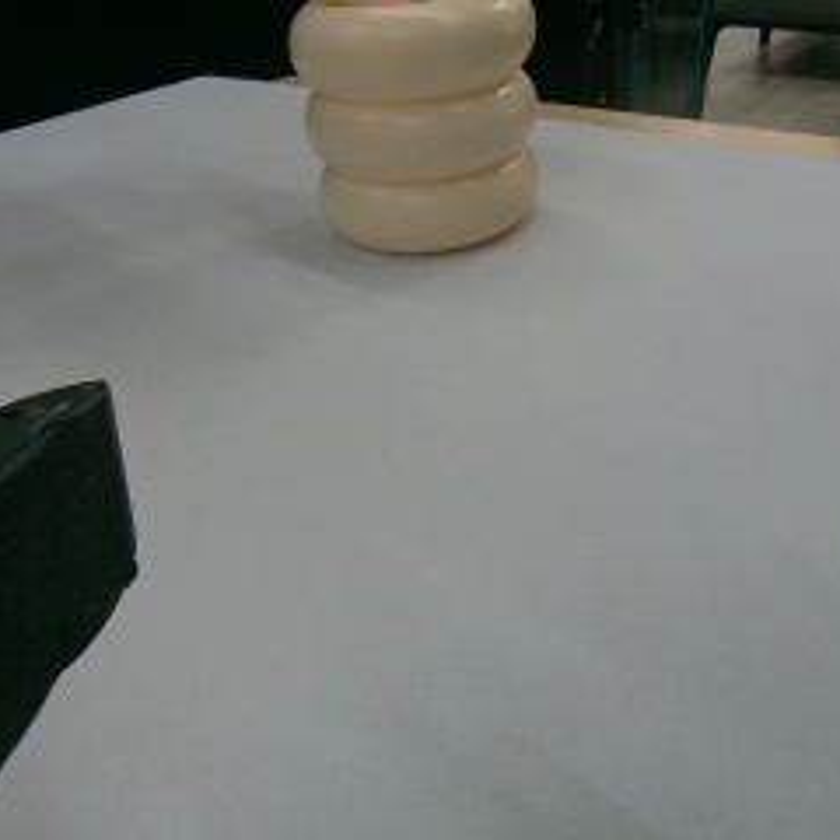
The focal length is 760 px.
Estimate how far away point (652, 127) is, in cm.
51.7
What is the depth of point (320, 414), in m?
0.245
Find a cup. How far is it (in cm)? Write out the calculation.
Pixel: (418, 134)
Edge pixels: (306, 127), (530, 127)
Span in pixels = 530 - 306 = 224 px
Physical span ≈ 9.5 cm
Distance from the camera = focal length × physical span / span in pixels = 760 × 9.5 / 224 = 32.2 cm
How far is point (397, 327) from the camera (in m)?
0.288
